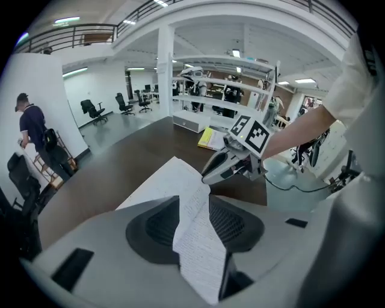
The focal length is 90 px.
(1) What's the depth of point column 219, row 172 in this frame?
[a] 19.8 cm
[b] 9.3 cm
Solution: a
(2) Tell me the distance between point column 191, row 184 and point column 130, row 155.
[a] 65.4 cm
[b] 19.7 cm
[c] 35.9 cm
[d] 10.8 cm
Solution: c
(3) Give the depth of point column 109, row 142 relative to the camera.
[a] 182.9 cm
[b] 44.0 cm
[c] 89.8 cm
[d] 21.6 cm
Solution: a
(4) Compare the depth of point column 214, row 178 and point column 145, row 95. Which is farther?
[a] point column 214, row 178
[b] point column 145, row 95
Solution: b
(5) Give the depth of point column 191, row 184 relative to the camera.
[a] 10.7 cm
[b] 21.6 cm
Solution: b
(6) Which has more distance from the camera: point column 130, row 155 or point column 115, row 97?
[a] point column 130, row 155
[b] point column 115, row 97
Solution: b
